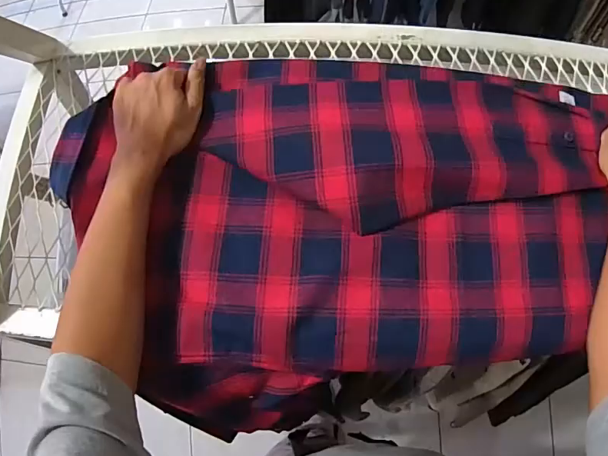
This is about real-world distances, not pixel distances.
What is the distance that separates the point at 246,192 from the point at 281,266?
85 mm

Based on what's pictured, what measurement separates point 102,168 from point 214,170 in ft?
0.43

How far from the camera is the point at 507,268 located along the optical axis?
17.46 inches

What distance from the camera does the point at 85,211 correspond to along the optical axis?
0.46m

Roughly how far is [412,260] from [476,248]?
69 millimetres

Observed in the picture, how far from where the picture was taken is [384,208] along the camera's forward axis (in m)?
0.45

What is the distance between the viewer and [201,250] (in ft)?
1.48

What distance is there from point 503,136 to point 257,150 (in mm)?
260

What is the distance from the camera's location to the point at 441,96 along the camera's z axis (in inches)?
19.21

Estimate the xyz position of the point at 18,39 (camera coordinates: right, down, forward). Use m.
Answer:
(-0.389, -0.237, 0.508)

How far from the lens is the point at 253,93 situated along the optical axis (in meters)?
0.49

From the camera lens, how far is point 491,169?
444mm

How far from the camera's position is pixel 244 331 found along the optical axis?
45.1 centimetres

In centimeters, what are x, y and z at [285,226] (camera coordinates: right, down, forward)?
(-1.8, -0.2, 46.0)

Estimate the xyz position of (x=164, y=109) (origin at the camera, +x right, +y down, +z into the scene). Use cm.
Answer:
(-14.1, -11.5, 44.8)

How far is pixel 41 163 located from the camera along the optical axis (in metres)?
0.51

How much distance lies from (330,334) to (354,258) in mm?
75
